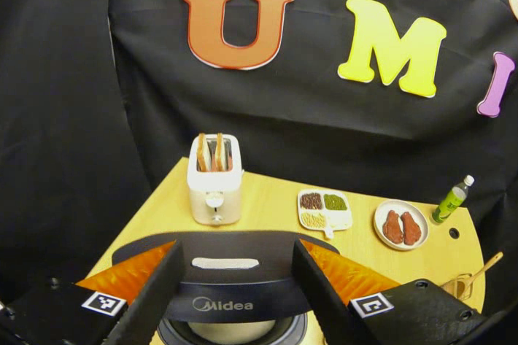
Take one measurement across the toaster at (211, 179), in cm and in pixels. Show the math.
Physical size: about 11.1 cm
Edges: (187, 179), (241, 179)
Size in the image = 241 - 187 = 54 px
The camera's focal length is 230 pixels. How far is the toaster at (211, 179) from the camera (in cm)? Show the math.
Distance from the camera = focal length * physical size / size in the image = 230 * 11.1 / 54 = 47.3 cm
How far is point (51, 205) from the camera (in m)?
0.555
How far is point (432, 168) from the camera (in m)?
0.658
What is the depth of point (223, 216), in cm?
49.4
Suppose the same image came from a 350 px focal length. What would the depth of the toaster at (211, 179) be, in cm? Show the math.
Distance from the camera = focal length * physical size / size in the image = 350 * 11.1 / 54 = 71.9 cm
